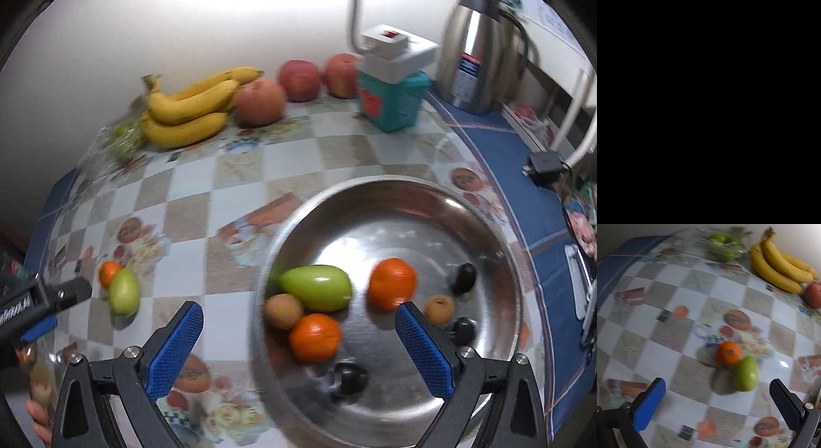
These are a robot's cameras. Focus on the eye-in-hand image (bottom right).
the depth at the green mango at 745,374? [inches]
Approx. 6.4 in
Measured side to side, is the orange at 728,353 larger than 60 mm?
No
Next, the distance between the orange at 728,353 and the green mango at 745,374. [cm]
Approx. 3.8 cm
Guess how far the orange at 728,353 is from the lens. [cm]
Approx. 17.4 cm
